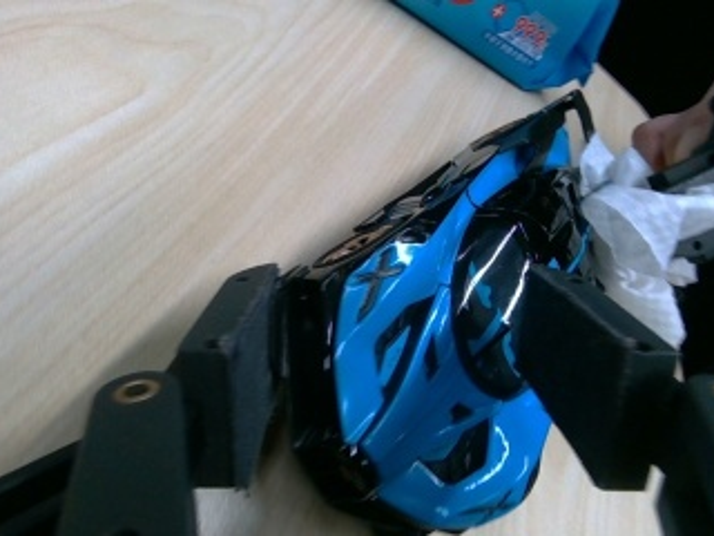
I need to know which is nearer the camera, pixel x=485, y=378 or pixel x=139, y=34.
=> Pretty sure it's pixel x=485, y=378.
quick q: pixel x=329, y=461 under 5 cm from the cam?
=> no
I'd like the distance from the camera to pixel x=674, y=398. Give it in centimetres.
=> Around 6.5 cm.
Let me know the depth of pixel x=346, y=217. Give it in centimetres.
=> Around 15.0 cm.
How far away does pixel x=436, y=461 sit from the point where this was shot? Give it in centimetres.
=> 8.7 cm.
